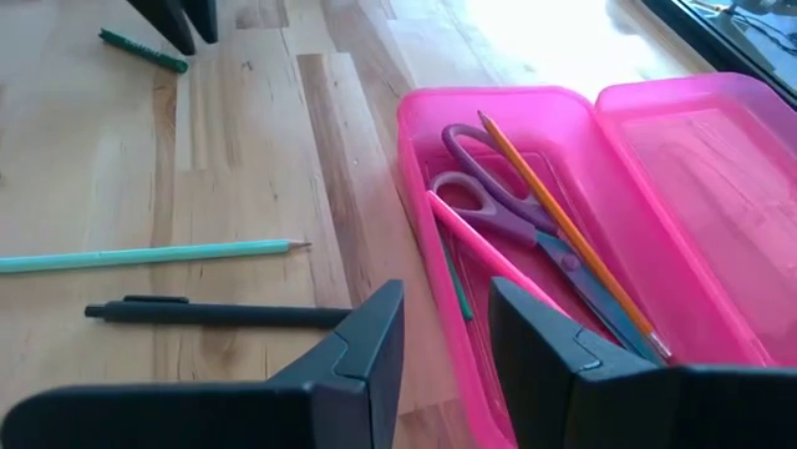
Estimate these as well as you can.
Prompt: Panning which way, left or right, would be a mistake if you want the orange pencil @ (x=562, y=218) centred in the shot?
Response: left

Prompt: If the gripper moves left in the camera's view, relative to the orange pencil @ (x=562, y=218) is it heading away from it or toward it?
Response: away from it

